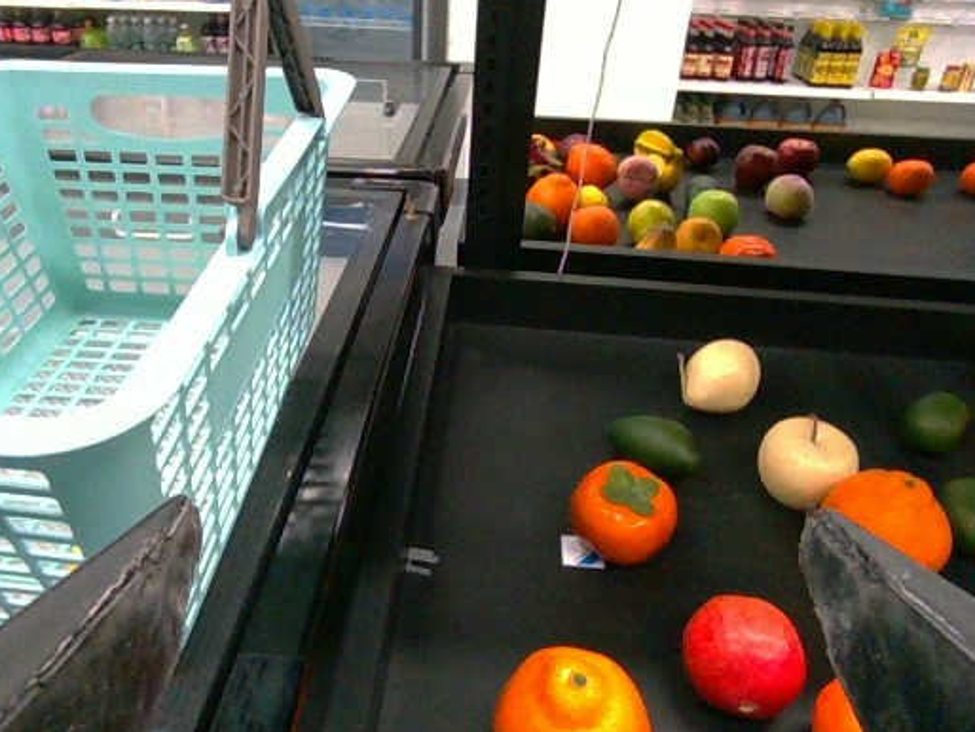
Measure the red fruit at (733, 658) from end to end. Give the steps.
Actual size ≈ 7.8 cm
Endpoints: (683, 658), (805, 658)
Apparent size = 805 − 683 = 122 px
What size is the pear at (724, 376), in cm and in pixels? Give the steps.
Actual size ≈ 7.9 cm
Endpoints: (681, 376), (759, 376)
Apparent size = 759 − 681 = 78 px
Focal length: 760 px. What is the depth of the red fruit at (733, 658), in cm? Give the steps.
Depth = focal length × actual size ÷ apparent size = 760 × 7.8 ÷ 122 = 48.6 cm
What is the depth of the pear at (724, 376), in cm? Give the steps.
Depth = focal length × actual size ÷ apparent size = 760 × 7.9 ÷ 78 = 77.0 cm
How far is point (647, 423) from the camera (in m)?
0.727
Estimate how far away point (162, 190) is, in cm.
55.5
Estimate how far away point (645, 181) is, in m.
1.374
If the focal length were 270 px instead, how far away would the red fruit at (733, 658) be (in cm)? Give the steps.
Depth = focal length × actual size ÷ apparent size = 270 × 7.8 ÷ 122 = 17.3 cm
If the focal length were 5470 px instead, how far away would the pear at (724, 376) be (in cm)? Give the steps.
Depth = focal length × actual size ÷ apparent size = 5470 × 7.9 ÷ 78 = 554.0 cm
